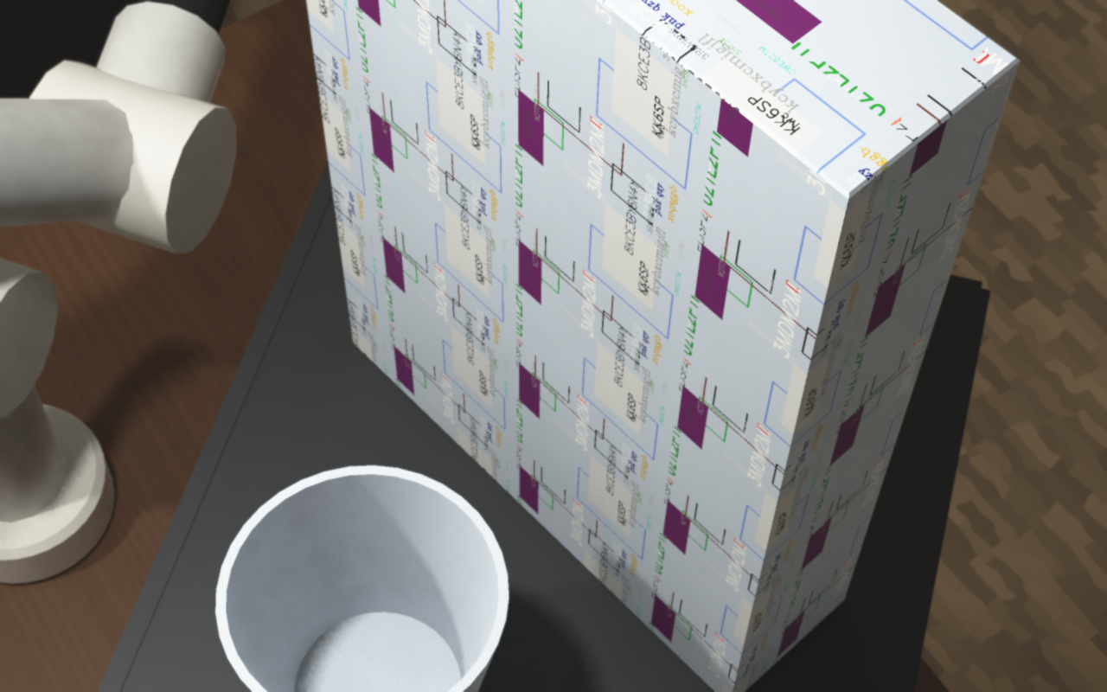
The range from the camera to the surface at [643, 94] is 0.460 m.
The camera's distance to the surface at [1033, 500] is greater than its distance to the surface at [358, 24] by 1.374 m.
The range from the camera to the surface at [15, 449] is 0.941 m.
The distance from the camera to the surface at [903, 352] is 0.530 m.
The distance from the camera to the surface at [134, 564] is 1.017 m.
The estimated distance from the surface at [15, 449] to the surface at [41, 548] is 0.069 m.
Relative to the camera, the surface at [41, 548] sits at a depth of 0.985 m.
